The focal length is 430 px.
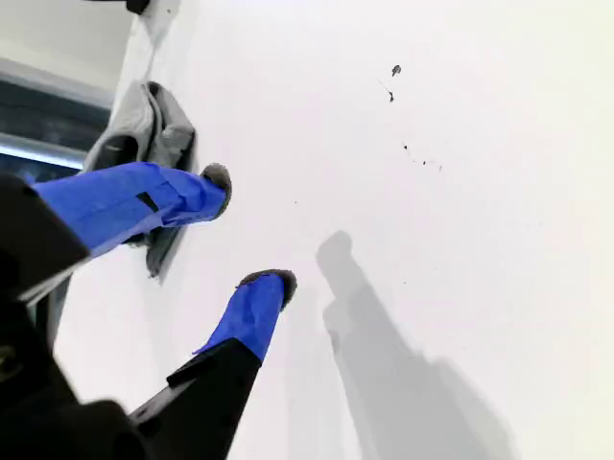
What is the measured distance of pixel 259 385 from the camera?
15.8 cm

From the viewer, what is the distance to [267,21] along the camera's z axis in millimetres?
204

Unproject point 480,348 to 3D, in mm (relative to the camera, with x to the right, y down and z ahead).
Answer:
(34, 24, 89)

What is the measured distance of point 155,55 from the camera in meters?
0.400

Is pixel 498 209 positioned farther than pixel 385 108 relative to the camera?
No

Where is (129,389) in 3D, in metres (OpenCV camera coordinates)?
(-0.120, 0.106, 0.290)

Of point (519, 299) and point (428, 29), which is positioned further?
point (428, 29)

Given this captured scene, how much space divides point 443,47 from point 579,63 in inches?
1.43

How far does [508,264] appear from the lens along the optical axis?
0.086 metres

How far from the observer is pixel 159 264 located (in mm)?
284

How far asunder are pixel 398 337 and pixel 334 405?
31mm

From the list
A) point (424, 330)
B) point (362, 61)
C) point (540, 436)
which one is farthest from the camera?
point (362, 61)

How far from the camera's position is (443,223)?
10.1 centimetres

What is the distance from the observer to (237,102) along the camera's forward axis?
0.719ft

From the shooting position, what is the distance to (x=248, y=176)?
19.4 centimetres

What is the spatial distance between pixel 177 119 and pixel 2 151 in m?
1.558

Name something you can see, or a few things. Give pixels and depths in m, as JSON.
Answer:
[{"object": "towel", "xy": [145, 126], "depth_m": 0.254}, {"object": "table", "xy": [432, 241], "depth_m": 0.103}]

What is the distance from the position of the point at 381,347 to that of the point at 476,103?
0.063 meters
